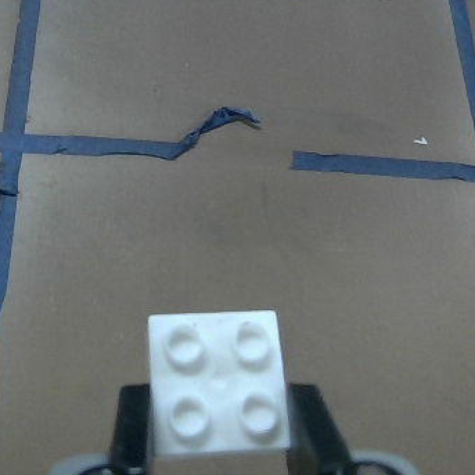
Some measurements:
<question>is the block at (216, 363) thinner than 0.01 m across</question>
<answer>nope</answer>
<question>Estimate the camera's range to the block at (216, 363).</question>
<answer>roughly 14.7 cm</answer>
